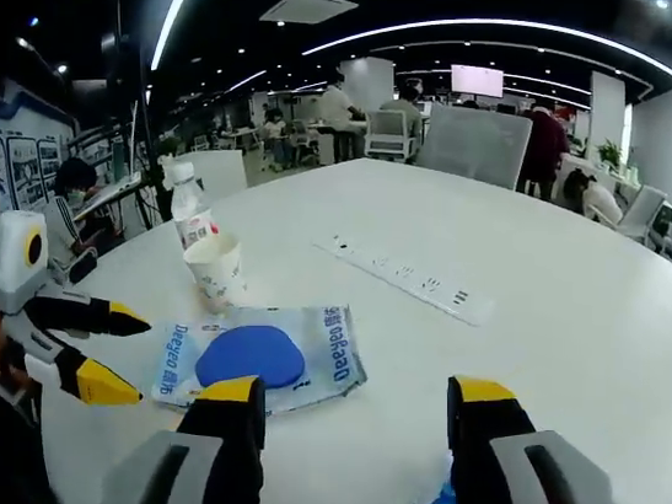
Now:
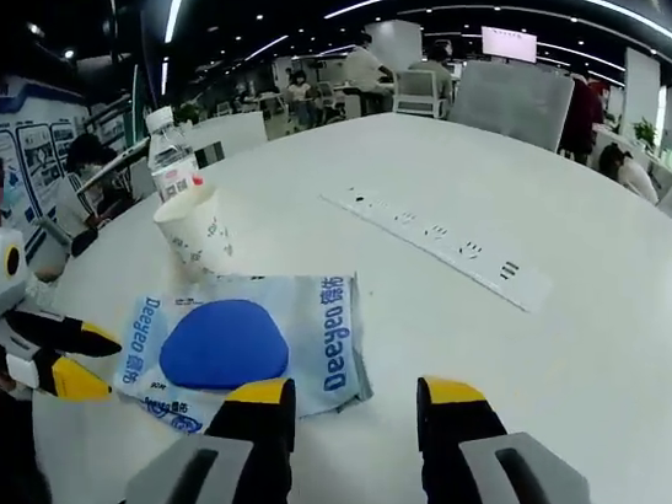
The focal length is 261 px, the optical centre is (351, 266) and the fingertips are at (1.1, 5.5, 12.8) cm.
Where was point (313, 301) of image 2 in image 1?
[319, 325]
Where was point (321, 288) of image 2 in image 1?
[324, 315]
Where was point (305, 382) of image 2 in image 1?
[319, 377]
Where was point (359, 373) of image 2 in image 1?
[358, 367]
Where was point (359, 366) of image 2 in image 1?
[358, 363]
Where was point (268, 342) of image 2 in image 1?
[289, 355]
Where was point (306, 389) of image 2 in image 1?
[320, 381]
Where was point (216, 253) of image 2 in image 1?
[236, 290]
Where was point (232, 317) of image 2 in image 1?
[257, 339]
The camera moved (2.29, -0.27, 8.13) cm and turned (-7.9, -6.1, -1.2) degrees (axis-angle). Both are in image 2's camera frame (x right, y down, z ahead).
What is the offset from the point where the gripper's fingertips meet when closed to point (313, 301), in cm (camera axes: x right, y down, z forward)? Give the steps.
In image 1: (319, 325)
Lens distortion: small
With the camera's turn undone = (319, 325) rotated by (7.9, 6.1, 1.2) degrees = (347, 287)
Disparity in x = 347 - 313 = 34 px
Pixels from centre = 347 - 351 = -4 px
Depth = (focal length · move right - pixels from centre · move ahead) / disparity = (261 · 2.29 - (-4) · 8.13) / 34 = (597.69 - (-32.52)) / 34 = 630.21 / 34 = 18.5 cm
Right of the camera = (x - centre x) · depth / focal length = (313 - 351) · 18.5 / 261 = -2.7 cm
Down from the camera = (y - centre y) · depth / focal length = (301 - 266) · 18.5 / 261 = 2.5 cm
From the fingertips = (right, down, depth) - fingertips = (-2.7, 2.5, 18.5) - (1.1, 5.5, 12.8) = (-3.8, -3.0, 5.7) cm
Between the fingers? no
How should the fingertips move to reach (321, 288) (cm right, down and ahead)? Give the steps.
In image 1: (324, 315)
Lens distortion: small
With the camera's turn undone = (324, 315) rotated by (7.9, 6.1, 1.2) degrees = (352, 278)
Disparity in x = 352 - 321 = 31 px
Pixels from centre = 352 - 351 = 1 px
Depth = (focal length · move right - pixels from centre · move ahead) / disparity = (261 · 2.29 - 1 · 8.13) / 31 = (597.69 - 8.13) / 31 = 589.56 / 31 = 19.0 cm
Right of the camera = (x - centre x) · depth / focal length = (321 - 351) · 19.0 / 261 = -2.2 cm
Down from the camera = (y - centre y) · depth / focal length = (288 - 266) · 19.0 / 261 = 1.6 cm
From the fingertips = (right, down, depth) - fingertips = (-2.2, 1.6, 19.0) - (1.1, 5.5, 12.8) = (-3.3, -3.9, 6.2) cm
Between the fingers? no
